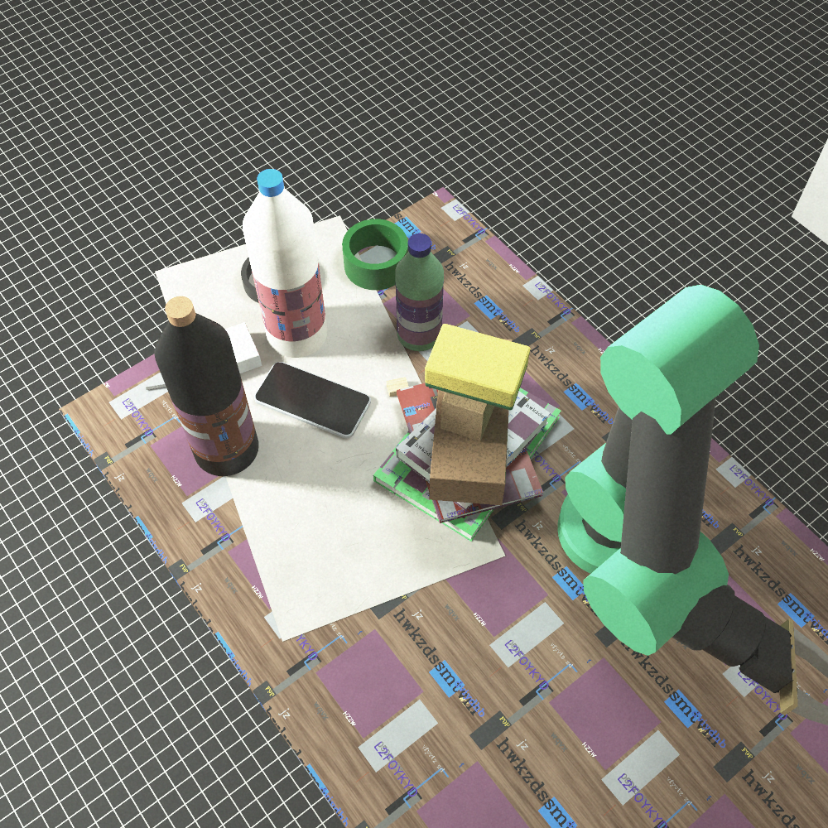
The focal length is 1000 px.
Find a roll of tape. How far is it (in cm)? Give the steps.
Pixel: (368, 238)
Endpoints: (375, 219), (375, 290)
Size in the image = 290 - 219 = 71 px
True size ~ 10.9 cm
Distance from the camera = focal length * true size / size in the image = 1000 * 10.9 / 71 = 153.5 cm
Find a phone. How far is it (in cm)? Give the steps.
Pixel: (313, 399)
Endpoints: (264, 380), (361, 418)
Size in the image = sqrt((361 - 264)**2 + (418 - 380)**2) = 104 px
True size ~ 15.1 cm
Distance from the camera = focal length * true size / size in the image = 1000 * 15.1 / 104 = 145.2 cm
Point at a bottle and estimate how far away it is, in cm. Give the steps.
Pixel: (419, 295)
Endpoints: (396, 292), (442, 292)
Size in the image = 442 - 396 = 46 px
True size ~ 6.2 cm
Distance from the camera = focal length * true size / size in the image = 1000 * 6.2 / 46 = 134.8 cm
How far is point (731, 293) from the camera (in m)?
2.408
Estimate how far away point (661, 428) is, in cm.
93.0
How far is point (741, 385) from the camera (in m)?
2.271
